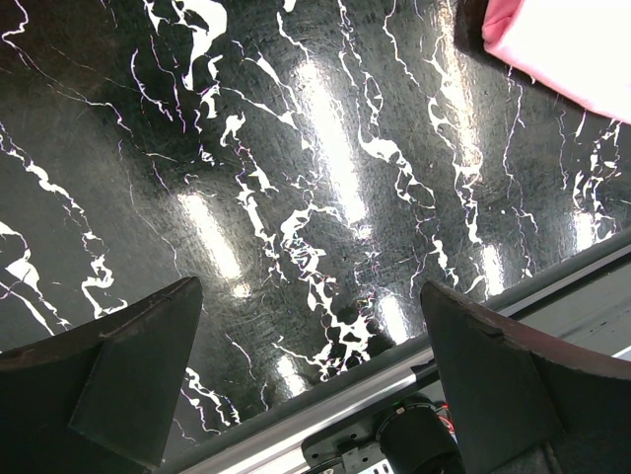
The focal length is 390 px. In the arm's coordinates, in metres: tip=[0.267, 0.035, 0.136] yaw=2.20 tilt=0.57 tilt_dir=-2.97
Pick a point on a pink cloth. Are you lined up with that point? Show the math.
Pink cloth: pixel (570, 43)
Spot straight below the gripper: (263, 206)
Offset right in the picture ≈ 0.209 m
Offset up in the picture ≈ 0.107 m
Picture right, in the arm's axes = (cos(yaw), sin(yaw)) = (cos(2.20), sin(2.20)) = (-0.589, 0.808)
Picture up, in the arm's axes = (-sin(yaw), cos(yaw)) = (-0.808, -0.589)
Move = offset right * picture right + offset up * picture up = 0.209 * (-0.589, 0.808) + 0.107 * (-0.808, -0.589) = (-0.210, 0.106) m
Goal = tip + move = (0.267, 0.035) + (-0.210, 0.106) = (0.057, 0.141) m
Distance to move = sqrt((-0.210)^2 + 0.106^2) = 0.235 m
Lined up (within 0.02 m)? 0.235 >= 0.02, so no
